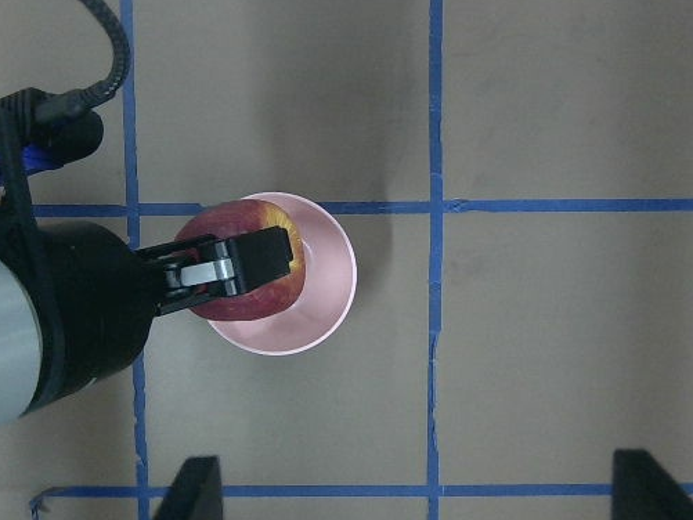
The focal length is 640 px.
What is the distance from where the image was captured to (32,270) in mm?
241

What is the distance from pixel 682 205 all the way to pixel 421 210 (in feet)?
0.677

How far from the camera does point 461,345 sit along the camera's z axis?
0.520m

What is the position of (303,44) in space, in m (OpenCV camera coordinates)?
(-0.033, -0.166, 0.491)

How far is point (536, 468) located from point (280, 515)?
0.216 metres

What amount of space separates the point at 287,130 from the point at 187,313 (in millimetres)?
167

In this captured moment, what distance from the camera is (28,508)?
550mm

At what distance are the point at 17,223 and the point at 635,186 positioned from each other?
43.4 centimetres

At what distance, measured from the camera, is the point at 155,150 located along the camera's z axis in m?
0.506

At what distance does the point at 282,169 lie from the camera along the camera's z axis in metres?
0.505

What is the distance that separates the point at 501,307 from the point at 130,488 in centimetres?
34.1

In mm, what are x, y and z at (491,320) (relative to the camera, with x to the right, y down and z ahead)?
(117, 48, 516)

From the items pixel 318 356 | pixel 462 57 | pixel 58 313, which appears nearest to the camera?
pixel 58 313

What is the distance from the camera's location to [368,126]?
0.498 metres

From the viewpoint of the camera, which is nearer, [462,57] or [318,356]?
[462,57]

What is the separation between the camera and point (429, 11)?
485 millimetres

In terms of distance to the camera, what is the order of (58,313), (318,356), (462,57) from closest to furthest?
(58,313)
(462,57)
(318,356)

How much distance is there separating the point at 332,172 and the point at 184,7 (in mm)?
169

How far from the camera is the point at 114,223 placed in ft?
1.689

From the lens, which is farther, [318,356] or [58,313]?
[318,356]

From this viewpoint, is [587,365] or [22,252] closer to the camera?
[22,252]

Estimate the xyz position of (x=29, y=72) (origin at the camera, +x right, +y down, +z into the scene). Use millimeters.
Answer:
(-246, -146, 500)

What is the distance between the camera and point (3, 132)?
25.5 centimetres
